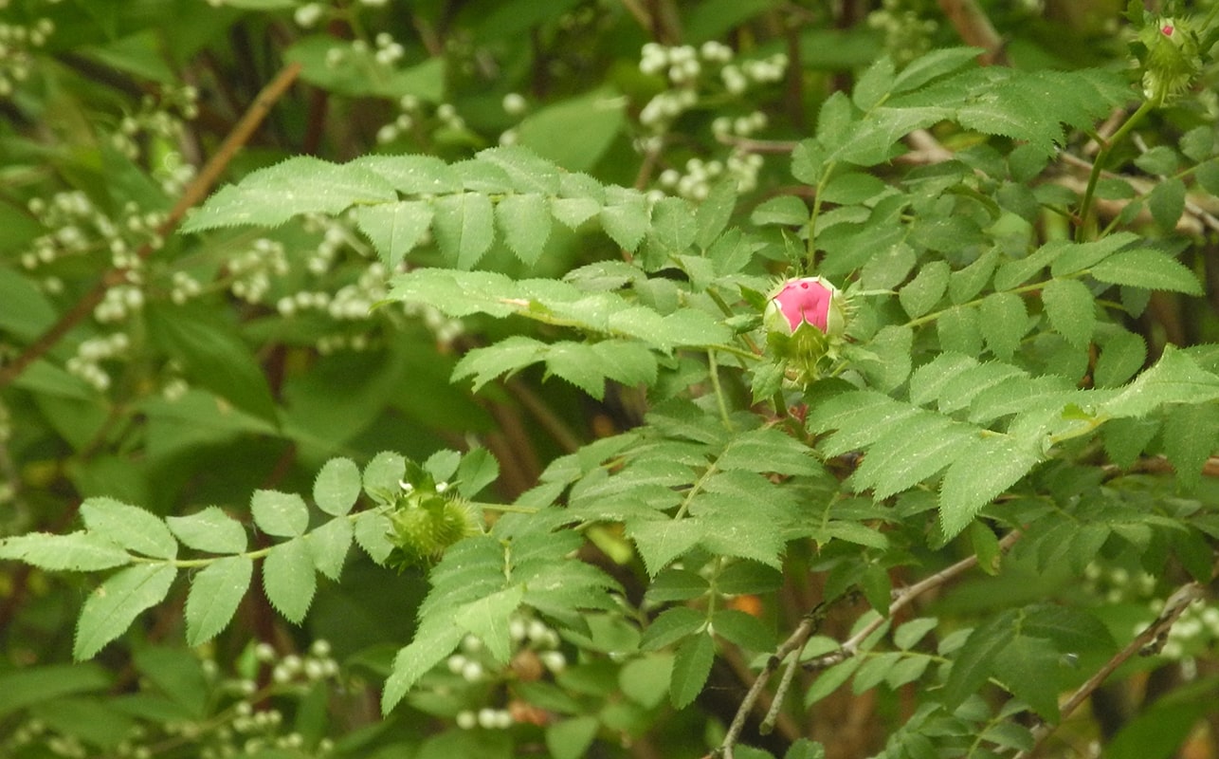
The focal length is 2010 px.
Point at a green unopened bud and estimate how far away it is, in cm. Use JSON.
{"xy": [427, 520], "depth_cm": 39.7}
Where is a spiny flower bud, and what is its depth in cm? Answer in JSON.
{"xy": [805, 324], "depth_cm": 38.2}
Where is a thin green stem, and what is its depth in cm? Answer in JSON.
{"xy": [1100, 166], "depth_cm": 42.8}
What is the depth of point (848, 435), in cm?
36.8
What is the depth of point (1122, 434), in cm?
39.2
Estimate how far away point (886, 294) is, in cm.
42.5
